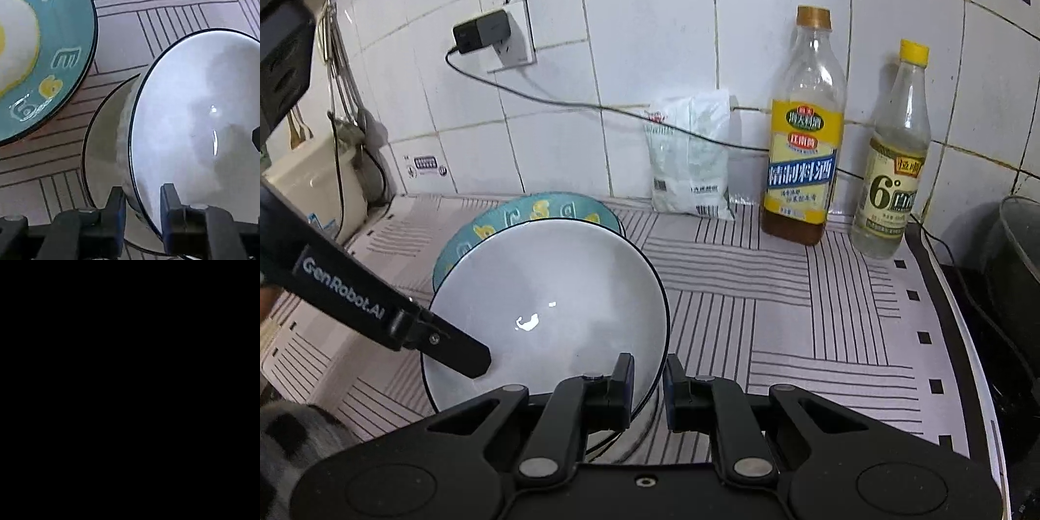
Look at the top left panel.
What's the distance from my viewpoint to the point at <71, 202>?
26.7 cm.

Does the point at <79, 53> appear closer to the camera than the point at <228, 250> in this picture? Answer yes or no.
No.

farther from camera: the point at <211, 79> or the point at <73, 58>?
The point at <73, 58>.

Estimate depth: the point at <33, 103>.
25.0 cm.

How far is the point at <75, 233> from where the picture was taken?
8.7 cm.

